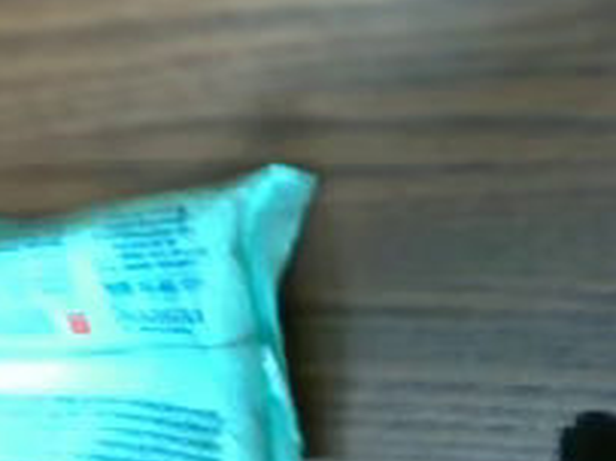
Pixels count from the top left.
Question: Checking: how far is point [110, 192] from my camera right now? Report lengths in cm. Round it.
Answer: Approx. 22 centimeters

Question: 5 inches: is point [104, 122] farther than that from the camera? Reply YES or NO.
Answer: YES

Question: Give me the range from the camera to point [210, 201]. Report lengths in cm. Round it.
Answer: Approx. 19 centimeters

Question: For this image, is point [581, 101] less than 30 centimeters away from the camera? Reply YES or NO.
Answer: YES

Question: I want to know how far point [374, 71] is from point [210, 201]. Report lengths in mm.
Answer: Approx. 42 millimeters

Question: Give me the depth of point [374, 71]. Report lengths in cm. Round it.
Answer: Approx. 20 centimeters

